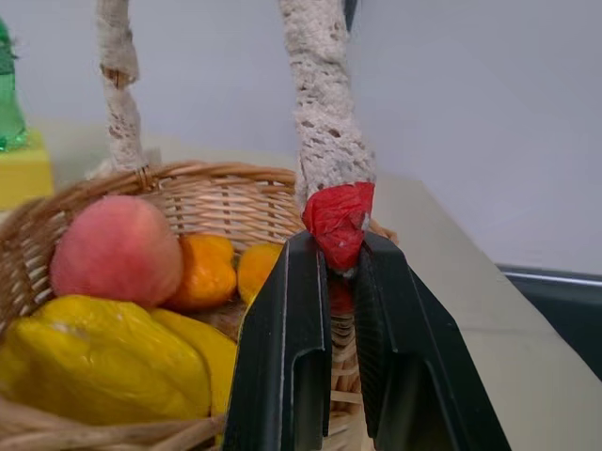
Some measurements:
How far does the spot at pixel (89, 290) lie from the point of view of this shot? 190 millimetres or so.
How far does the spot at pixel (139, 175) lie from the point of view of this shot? 246 millimetres or so.
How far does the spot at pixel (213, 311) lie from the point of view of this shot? 252 millimetres or so.
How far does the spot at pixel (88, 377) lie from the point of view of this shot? 146 millimetres or so.
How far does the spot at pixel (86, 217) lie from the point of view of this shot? 198 millimetres or so.
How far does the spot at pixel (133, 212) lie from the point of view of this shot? 207 millimetres or so.
